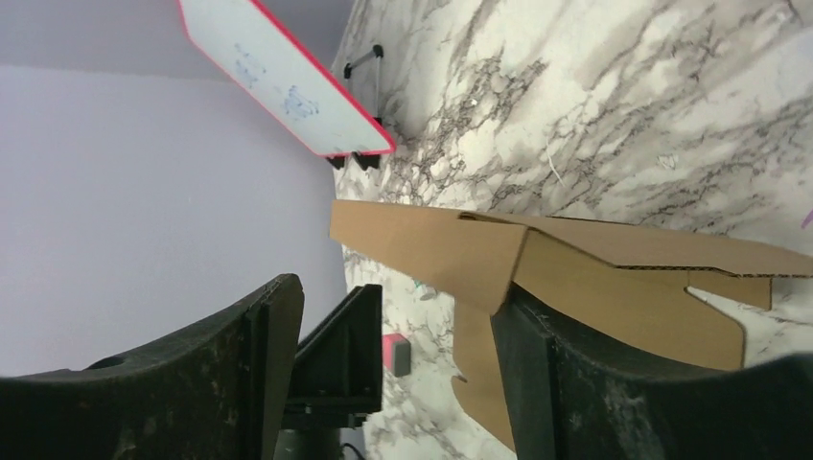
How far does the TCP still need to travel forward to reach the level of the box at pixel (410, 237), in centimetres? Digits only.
3.3
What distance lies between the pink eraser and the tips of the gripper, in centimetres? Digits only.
38.4
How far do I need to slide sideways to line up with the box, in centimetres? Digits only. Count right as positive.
0.6
